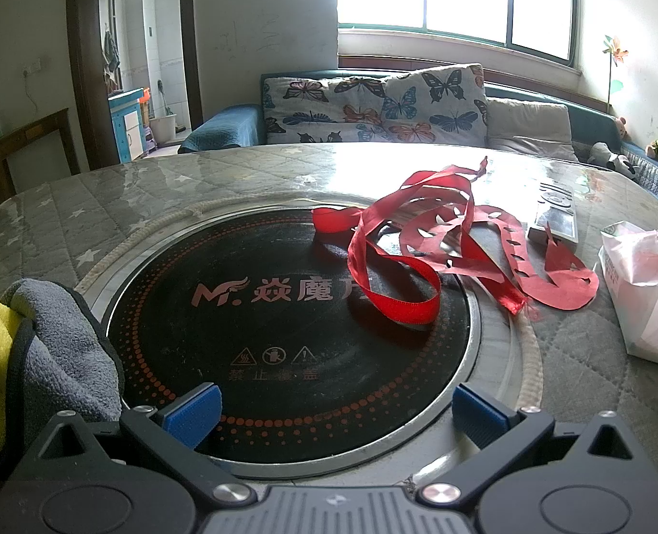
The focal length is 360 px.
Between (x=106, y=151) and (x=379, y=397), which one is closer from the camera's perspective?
(x=379, y=397)

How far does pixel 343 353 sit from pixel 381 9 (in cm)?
274.0

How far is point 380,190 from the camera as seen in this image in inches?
13.26

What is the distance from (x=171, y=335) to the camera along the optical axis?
0.598ft

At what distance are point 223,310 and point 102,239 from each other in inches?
6.85

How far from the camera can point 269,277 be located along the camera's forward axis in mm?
224

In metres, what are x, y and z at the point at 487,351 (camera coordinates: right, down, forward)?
(0.081, 0.042, 0.166)

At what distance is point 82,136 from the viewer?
1.796 meters

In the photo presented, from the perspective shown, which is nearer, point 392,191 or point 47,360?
point 47,360

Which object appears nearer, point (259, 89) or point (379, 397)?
point (379, 397)

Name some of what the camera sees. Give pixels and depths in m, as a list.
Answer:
- sofa [374, 110]: 1.569 m
- round black cooktop [288, 326]: 0.188 m
- grey cloth [67, 345]: 0.144 m
- remote [557, 210]: 0.265 m

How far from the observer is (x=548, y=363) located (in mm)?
152

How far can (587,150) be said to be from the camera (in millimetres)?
1675

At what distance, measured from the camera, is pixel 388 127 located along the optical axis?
5.223ft

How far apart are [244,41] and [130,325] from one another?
1.923m

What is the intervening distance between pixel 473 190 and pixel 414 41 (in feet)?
7.837

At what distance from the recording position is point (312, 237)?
0.863 feet

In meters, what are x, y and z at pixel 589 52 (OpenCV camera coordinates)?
(2.030, -1.803, 1.891)
